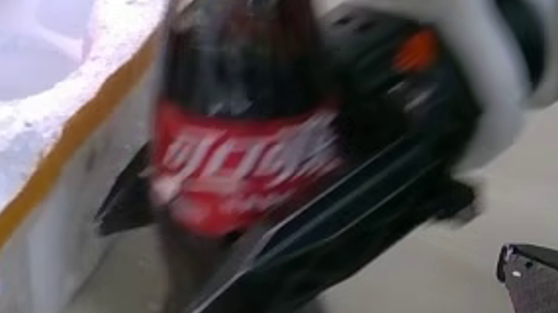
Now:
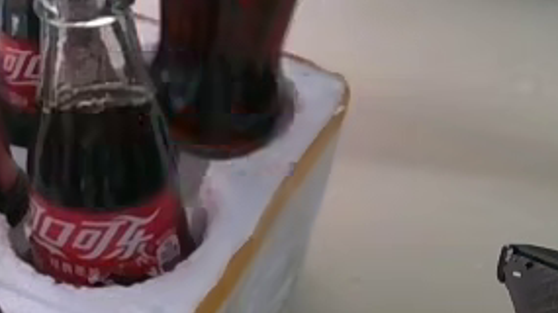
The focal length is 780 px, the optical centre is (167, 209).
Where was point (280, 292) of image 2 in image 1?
hidden
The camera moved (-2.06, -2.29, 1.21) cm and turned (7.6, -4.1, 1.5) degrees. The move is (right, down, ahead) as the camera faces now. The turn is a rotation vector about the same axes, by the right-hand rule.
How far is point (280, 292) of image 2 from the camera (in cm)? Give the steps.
In image 1: hidden, so can't triangulate
Depth: about 32.8 cm
